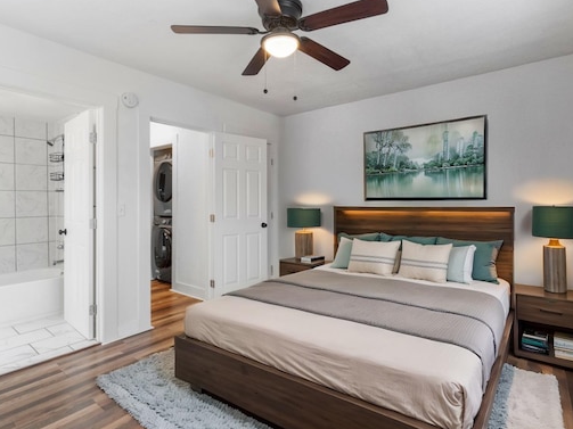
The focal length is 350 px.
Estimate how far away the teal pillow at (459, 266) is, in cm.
302.0
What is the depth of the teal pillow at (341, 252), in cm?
368.8
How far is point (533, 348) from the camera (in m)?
2.81
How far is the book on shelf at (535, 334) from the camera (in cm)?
286.3
